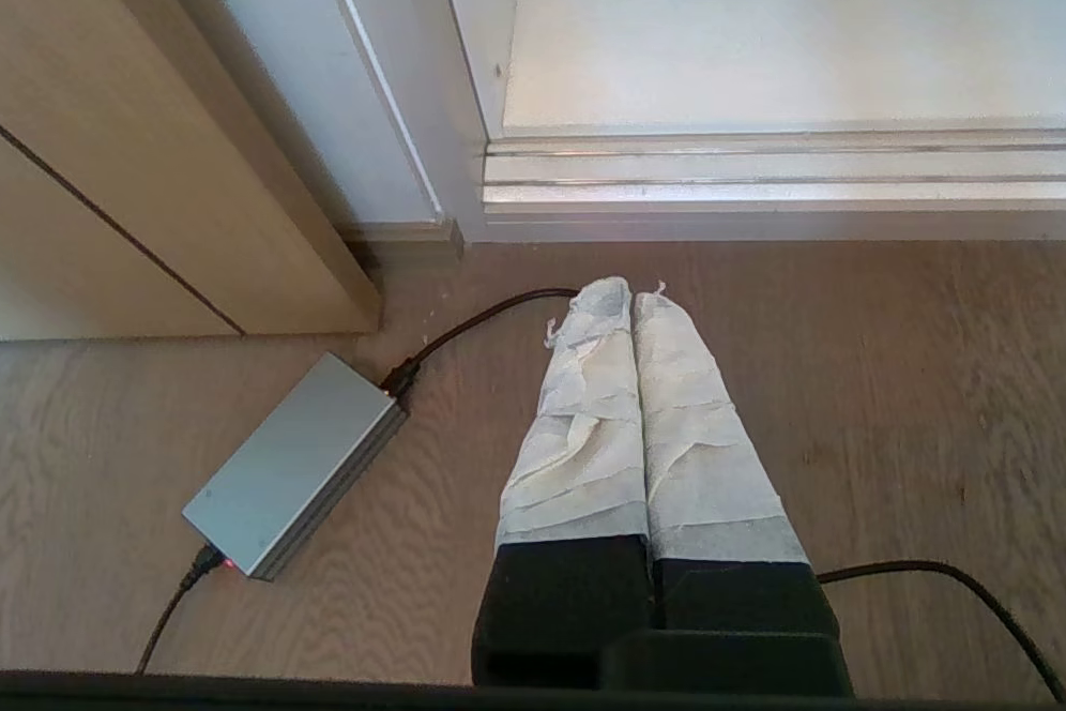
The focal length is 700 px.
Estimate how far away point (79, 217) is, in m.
0.565
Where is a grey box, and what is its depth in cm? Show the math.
Pixel: (260, 505)
Endpoints: (221, 550), (372, 384)
Apparent size = sqrt((372 - 221)^2 + (550 - 384)^2) = 224 px
True size: about 20.5 cm
Depth = focal length * true size / apparent size = 700 * 20.5 / 224 = 64.1 cm
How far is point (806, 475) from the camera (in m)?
0.695
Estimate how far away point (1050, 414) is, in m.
0.704
